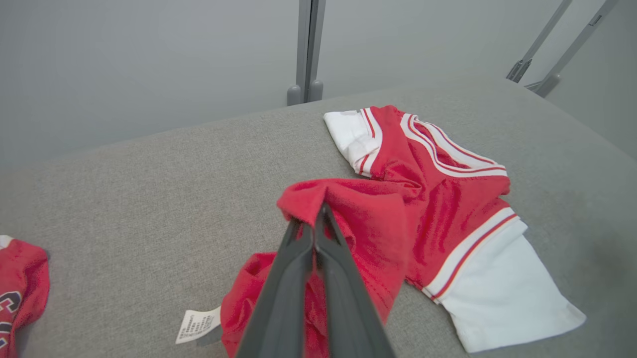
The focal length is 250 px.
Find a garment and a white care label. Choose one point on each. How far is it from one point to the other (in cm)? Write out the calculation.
Garment: at (447, 208), depth ≈ 26.1 cm
White care label: at (197, 325), depth ≈ 18.2 cm
Offset in the image plane ≈ 24.1 cm
Depth offset = 26.1 − 18.2 = 7.9 cm
Total distance = √(offset in the image plane² + depth offset²) = √(24.1² + 7.9²) = 25.4 cm
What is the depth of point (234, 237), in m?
0.229
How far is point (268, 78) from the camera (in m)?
0.600
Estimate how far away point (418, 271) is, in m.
0.214
